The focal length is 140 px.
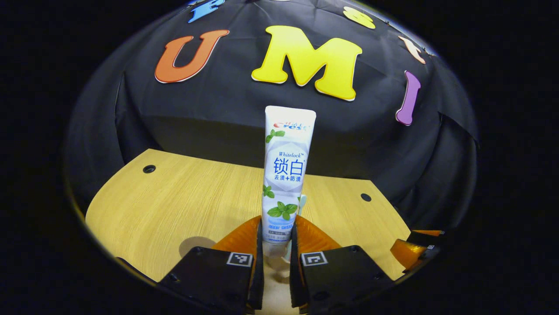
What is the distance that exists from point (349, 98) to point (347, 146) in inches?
8.53

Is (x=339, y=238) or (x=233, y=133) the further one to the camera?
(x=233, y=133)

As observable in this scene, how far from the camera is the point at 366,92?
1.271 ft

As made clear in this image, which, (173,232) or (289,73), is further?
(289,73)

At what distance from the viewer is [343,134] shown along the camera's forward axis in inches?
19.01

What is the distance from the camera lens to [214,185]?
0.410 metres

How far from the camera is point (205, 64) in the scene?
33.1cm

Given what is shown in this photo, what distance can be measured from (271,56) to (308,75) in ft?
0.483

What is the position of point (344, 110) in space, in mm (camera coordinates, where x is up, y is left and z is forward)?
(205, -237, 434)

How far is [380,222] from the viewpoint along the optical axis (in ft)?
1.195

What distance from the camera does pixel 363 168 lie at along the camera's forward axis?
0.588 meters

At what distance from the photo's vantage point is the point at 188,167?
450 millimetres

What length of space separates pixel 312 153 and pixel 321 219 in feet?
0.932

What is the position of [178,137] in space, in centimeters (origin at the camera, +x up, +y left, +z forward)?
(10.3, 40.2, 45.1)

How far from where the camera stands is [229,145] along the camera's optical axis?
0.494 metres

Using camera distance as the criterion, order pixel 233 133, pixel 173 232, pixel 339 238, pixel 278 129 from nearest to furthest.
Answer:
pixel 278 129, pixel 173 232, pixel 339 238, pixel 233 133

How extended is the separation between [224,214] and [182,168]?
27.5cm

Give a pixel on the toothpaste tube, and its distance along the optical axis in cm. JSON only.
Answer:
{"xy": [286, 170], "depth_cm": 9.5}
